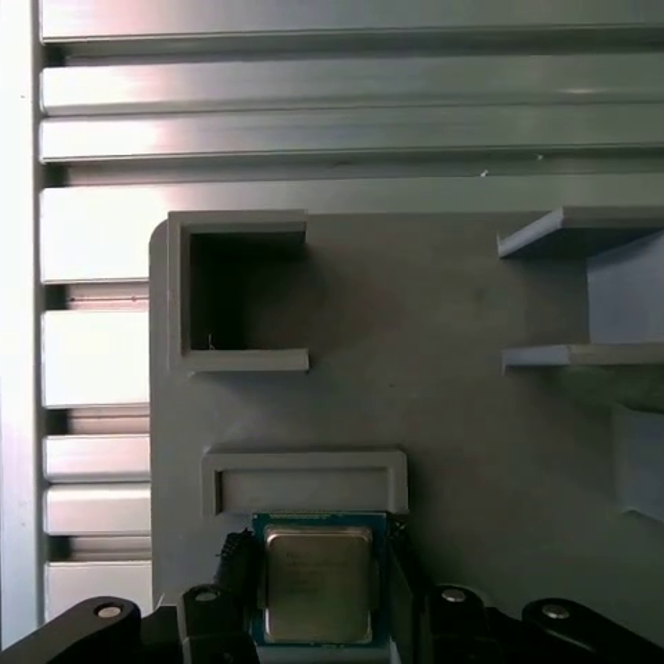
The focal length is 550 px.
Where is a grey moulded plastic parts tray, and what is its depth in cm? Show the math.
Position in the image: (638, 252)
Edges: (599, 208), (603, 364)
Apparent size = √((603 − 599)² + (364 − 208)²) = 156 px
Physical size ≈ 3.8 cm
Distance = focal length × physical size / apparent size = 550 × 3.8 / 156 = 13.4 cm
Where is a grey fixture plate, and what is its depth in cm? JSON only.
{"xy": [404, 307], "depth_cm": 16.8}
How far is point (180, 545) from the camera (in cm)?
16.5
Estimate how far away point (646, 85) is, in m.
0.18
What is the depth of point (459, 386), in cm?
16.7
